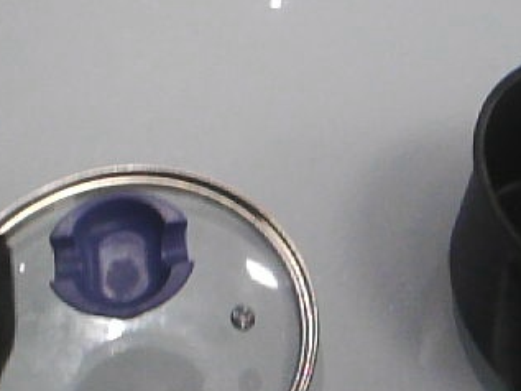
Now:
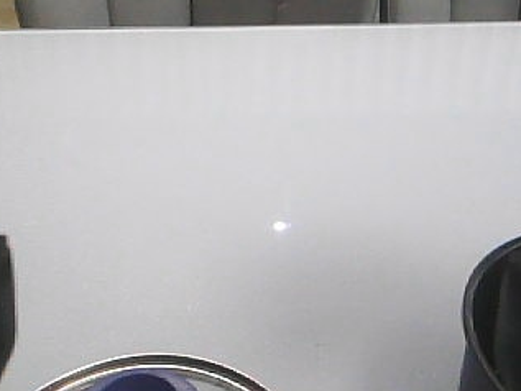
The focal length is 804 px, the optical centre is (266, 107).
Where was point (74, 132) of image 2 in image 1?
out of view
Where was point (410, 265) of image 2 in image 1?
[416, 72]
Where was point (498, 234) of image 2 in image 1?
[514, 39]
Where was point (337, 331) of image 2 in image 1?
[335, 143]
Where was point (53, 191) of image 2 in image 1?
out of view
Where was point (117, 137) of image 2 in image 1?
out of view
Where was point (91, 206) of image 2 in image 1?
out of view
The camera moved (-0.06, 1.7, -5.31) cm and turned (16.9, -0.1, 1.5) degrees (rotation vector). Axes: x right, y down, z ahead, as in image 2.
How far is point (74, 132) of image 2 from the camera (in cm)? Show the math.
Match in image 1: out of view, so can't triangulate
Estimated depth ≈ 68.6 cm
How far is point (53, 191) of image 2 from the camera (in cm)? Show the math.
Match in image 1: out of view, so can't triangulate
Estimated depth ≈ 60.8 cm
